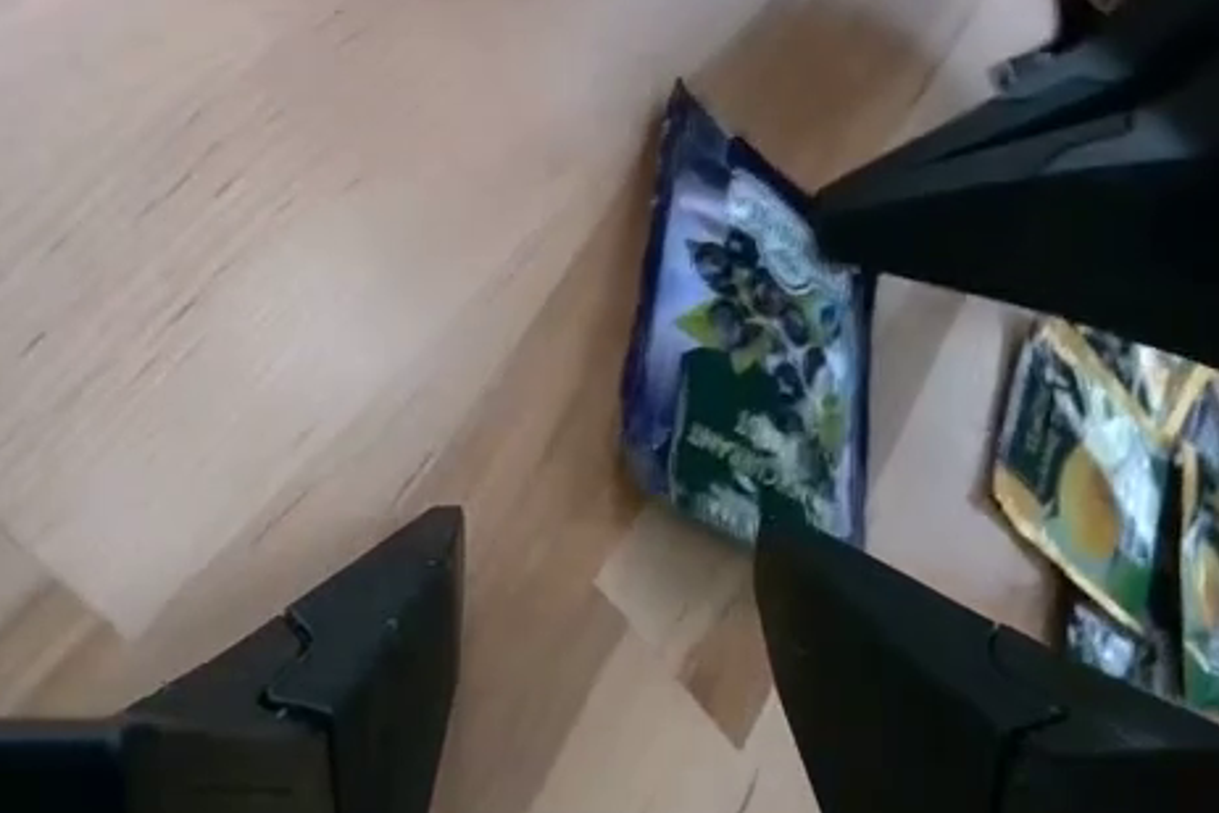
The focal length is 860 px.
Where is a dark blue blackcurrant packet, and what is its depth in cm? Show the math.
Location: (751, 324)
Endpoints: (739, 540), (755, 151)
Apparent span = √((755 − 739)² + (540 − 151)²) = 389 px
True span ≈ 7.2 cm
Distance = focal length × true span / apparent span = 860 × 7.2 / 389 = 15.9 cm
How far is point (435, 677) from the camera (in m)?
0.088
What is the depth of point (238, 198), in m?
0.104
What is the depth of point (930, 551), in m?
0.185
